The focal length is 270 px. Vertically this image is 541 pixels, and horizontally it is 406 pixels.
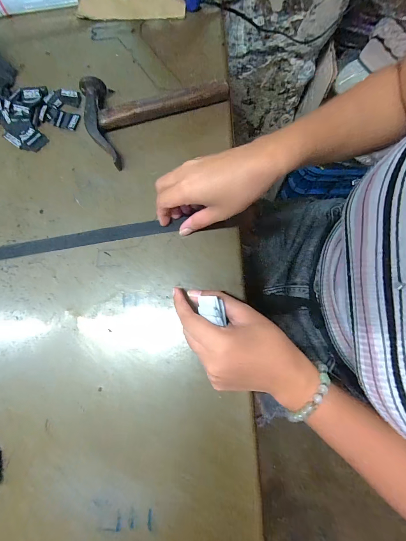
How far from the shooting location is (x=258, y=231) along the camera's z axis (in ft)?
1.516

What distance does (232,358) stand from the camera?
0.237m

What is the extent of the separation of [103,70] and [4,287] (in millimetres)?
316

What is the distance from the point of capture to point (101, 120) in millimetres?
322

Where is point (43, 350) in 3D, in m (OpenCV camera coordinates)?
(-0.174, 0.084, 0.297)

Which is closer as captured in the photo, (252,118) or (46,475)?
(46,475)

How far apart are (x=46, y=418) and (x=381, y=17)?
2.983 ft

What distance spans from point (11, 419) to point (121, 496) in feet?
0.445

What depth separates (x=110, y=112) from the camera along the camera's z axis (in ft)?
1.054

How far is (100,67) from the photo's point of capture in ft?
1.178

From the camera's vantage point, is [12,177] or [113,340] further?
[12,177]

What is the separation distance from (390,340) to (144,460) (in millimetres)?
247

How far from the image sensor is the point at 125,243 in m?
0.316

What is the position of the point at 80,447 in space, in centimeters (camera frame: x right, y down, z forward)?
(-12.3, 17.3, 28.1)

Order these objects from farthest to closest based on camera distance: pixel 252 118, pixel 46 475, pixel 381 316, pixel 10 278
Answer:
pixel 252 118 > pixel 10 278 > pixel 46 475 > pixel 381 316

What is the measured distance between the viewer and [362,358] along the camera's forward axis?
0.753 ft

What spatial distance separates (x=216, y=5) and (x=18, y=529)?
664 millimetres

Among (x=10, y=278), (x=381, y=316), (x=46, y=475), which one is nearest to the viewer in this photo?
(x=381, y=316)

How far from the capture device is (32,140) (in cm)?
33.2

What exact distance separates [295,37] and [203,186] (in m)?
0.439

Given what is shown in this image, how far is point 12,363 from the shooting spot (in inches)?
11.63

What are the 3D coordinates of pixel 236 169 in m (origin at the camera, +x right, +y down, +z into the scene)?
(0.030, -0.093, 0.238)

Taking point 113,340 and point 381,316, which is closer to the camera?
point 381,316
